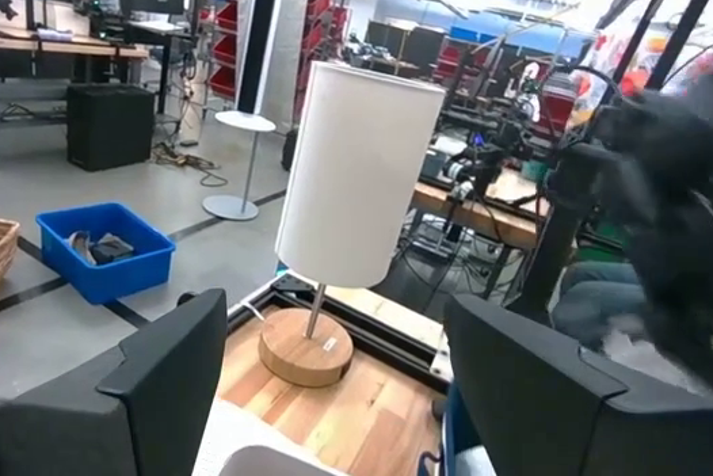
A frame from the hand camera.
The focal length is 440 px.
What is the depth gap between the gripper fingertips and the grey garment at column 602, row 294, along the approach direction only?
(a) 30 cm (b) 20 cm

(b) 20 cm

Across and up/down, how far is the white cylinder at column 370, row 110 from where the TCP is pointing?
(a) right by 6 cm, up by 2 cm (b) right by 6 cm, down by 2 cm (c) left by 6 cm, down by 2 cm (d) left by 6 cm, up by 2 cm

(a) right by 6 cm, up by 2 cm

What side-to-side motion aligns the claw with the grey garment at column 602, row 294?
(a) right by 22 cm (b) left by 22 cm

(a) right by 22 cm

Suppose you drive the end effector forward by 19 cm. Would you still come up short of the white cylinder?
(a) No (b) Yes

(b) Yes

